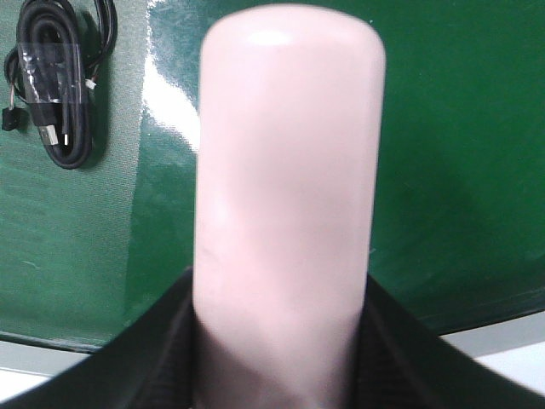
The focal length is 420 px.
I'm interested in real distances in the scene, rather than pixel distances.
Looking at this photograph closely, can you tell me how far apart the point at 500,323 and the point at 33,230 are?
0.319 meters

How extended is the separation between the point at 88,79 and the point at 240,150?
22.3 centimetres

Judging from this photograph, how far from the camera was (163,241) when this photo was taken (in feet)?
0.964

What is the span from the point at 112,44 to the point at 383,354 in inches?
10.26

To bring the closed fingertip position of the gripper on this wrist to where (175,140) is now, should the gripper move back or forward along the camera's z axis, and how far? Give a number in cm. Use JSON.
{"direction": "forward", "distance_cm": 16.3}

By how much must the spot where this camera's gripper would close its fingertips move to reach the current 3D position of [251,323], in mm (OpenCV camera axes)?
(-4, -2, -31)

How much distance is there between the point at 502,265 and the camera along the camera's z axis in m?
0.285

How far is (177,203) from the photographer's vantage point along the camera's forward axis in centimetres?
29.0

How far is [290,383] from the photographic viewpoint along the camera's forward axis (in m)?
0.091

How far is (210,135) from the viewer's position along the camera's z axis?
0.090 metres

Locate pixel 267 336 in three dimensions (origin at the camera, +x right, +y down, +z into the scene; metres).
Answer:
(-0.001, 0.031, 0.090)

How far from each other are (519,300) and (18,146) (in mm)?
353

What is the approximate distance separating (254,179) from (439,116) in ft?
0.737

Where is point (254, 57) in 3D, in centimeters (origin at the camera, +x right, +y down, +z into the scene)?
(-0.3, -2.5, 8.0)

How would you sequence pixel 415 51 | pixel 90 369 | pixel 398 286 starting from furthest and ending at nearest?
pixel 398 286
pixel 415 51
pixel 90 369

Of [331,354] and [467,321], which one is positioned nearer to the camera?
[331,354]

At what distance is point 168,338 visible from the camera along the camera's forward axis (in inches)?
3.53

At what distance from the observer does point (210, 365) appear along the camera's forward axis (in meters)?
0.096

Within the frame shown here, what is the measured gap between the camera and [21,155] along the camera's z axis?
29.2 cm

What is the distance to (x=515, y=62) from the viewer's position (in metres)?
0.267

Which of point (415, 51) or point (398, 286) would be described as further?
point (398, 286)

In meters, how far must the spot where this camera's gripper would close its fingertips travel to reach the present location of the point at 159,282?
0.197

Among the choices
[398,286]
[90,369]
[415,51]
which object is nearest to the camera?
[90,369]

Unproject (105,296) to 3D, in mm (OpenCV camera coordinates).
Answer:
(-118, 74, 301)

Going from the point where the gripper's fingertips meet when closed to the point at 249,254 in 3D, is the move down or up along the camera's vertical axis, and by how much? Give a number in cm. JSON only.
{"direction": "up", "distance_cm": 1.7}

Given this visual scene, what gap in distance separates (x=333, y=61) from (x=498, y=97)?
0.768 ft

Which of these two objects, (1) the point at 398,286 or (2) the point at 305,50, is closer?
(2) the point at 305,50
